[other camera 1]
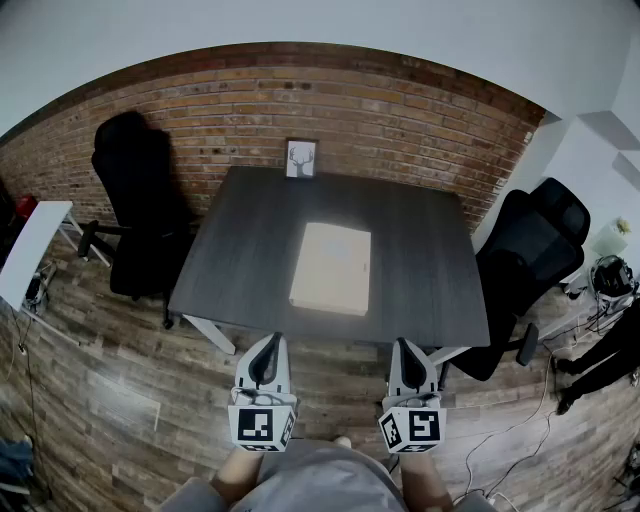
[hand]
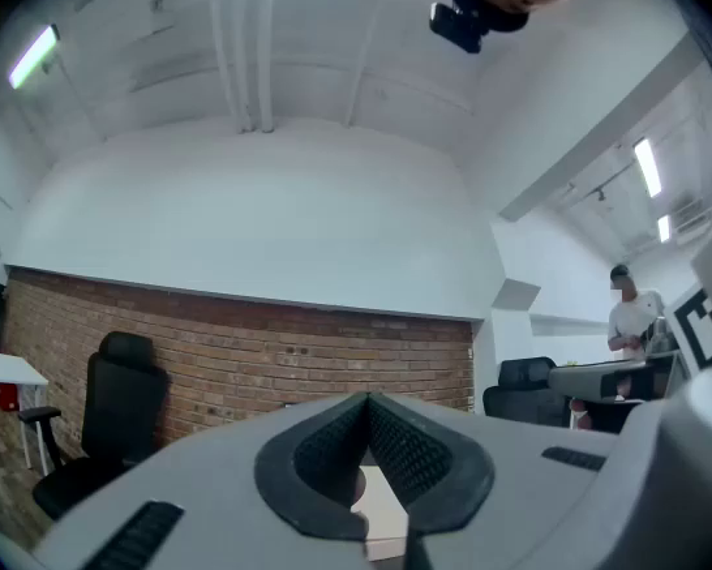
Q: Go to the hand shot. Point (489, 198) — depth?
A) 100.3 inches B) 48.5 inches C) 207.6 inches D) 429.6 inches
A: B
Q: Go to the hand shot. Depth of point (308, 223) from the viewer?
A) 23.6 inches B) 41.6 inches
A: B
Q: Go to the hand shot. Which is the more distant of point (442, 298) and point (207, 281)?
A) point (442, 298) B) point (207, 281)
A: A
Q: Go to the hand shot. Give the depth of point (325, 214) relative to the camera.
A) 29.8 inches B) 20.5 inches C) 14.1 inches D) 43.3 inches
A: D
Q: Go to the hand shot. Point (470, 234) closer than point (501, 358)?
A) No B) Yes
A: A
